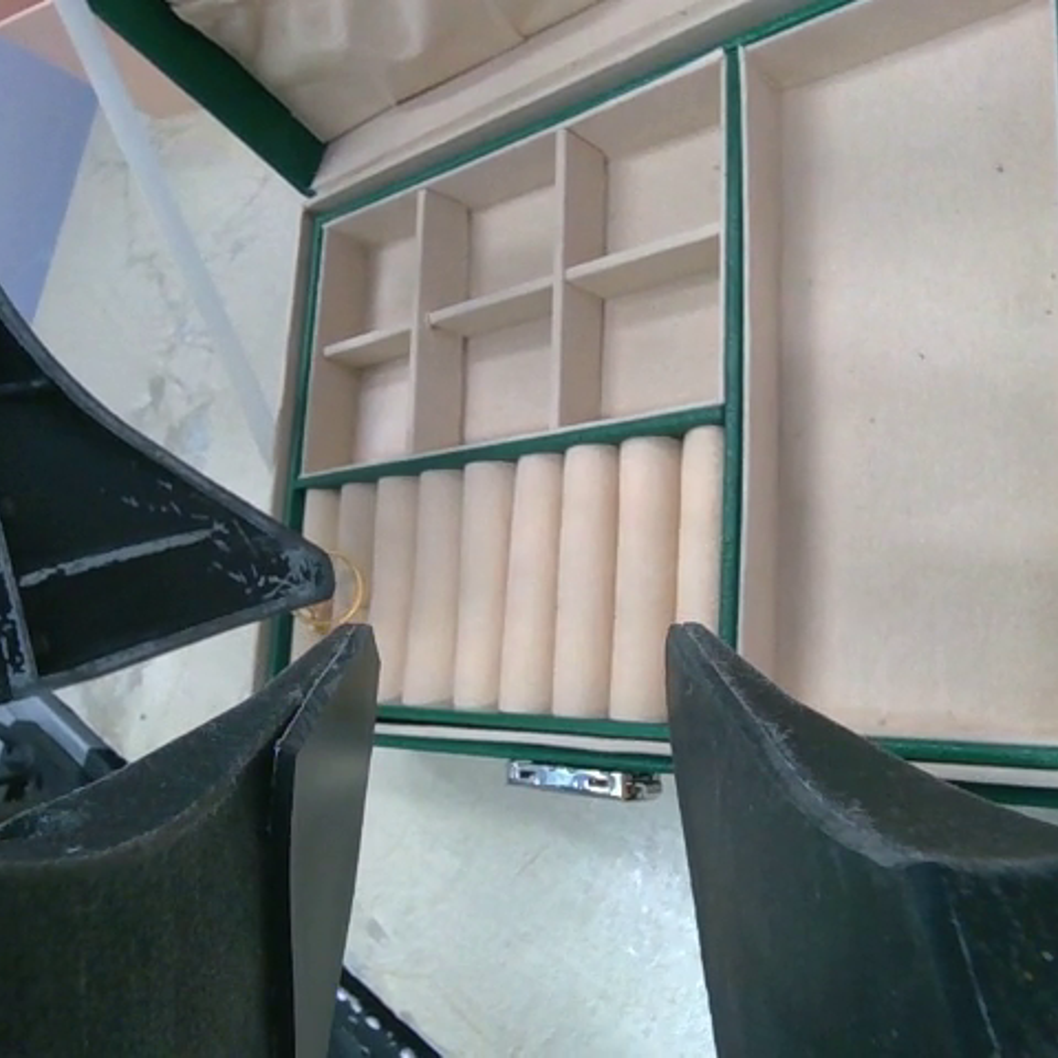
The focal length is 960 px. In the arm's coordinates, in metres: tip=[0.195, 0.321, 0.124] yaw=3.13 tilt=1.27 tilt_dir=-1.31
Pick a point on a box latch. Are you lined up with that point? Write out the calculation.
Box latch: pixel (583, 776)
Spot straight below the gripper: (830, 700)
Error right in the image ~ -0.033 m
Error up in the image ~ -0.018 m
Image right, in the arm's axes = (cos(yaw), sin(yaw)) = (cos(3.13), sin(3.13)) = (-1.000, 0.012)
Image up, in the arm's axes = (-sin(yaw), cos(yaw)) = (-0.012, -1.000)
Move = error right * image right + error up * image up = -0.033 * (-1.000, 0.012) + (-0.018) * (-0.012, -1.000) = (0.033, 0.018) m
Target = tip + move = (0.195, 0.321) + (0.033, 0.018) = (0.228, 0.339) m
Length of the move = sqrt(0.033**2 + 0.018**2) = 0.038 m
Lined up (within 0.02 m)? 0.038 >= 0.02, so no
